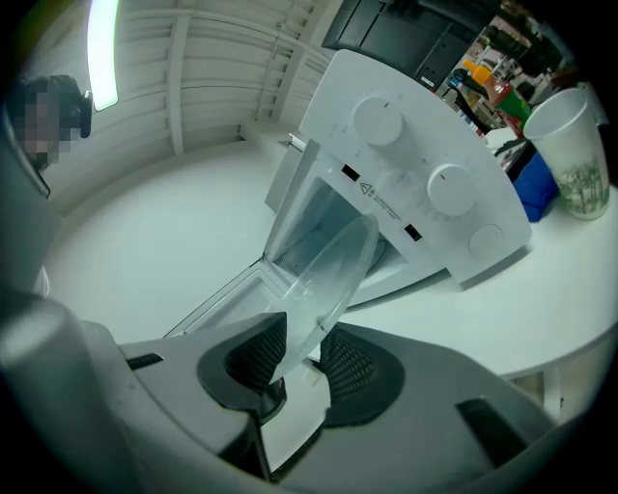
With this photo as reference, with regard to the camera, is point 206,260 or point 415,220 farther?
point 206,260

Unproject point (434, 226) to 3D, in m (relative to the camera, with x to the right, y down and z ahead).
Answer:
(0.124, -0.018, 0.116)

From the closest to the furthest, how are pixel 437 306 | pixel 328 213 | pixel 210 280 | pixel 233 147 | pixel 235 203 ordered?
pixel 437 306
pixel 328 213
pixel 210 280
pixel 235 203
pixel 233 147

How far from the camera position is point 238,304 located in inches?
13.24

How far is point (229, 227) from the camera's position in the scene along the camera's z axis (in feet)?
3.373

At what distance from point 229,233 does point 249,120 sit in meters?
1.958

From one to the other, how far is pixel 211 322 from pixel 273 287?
0.590 feet

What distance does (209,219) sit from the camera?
3.260 ft

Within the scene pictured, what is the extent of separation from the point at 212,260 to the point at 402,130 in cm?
105.5

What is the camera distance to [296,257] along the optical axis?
46.1 centimetres

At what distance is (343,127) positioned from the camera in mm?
112

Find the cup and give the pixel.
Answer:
(572,155)

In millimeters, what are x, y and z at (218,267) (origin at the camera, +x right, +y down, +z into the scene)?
(-565, 146, 852)

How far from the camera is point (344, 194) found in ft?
0.610

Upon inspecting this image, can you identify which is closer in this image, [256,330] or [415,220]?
[256,330]

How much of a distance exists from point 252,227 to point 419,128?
3.769 ft

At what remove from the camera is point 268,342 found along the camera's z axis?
0.264 feet

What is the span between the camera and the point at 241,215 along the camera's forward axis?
1.125m
